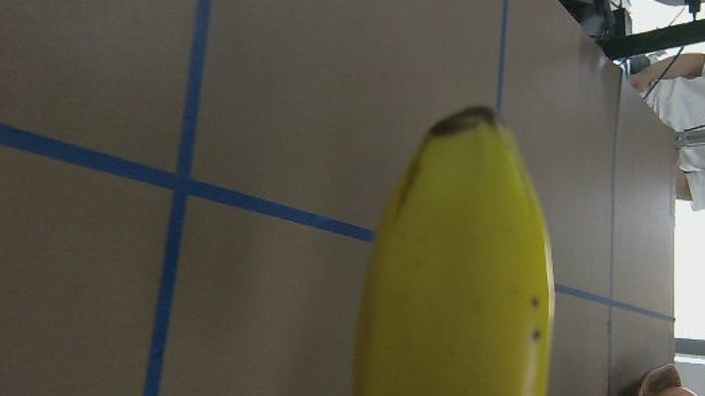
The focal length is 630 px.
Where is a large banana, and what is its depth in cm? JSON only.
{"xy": [453, 345], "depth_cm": 10.1}
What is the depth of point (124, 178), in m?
0.356
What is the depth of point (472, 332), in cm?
10.2
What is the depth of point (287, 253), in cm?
45.3
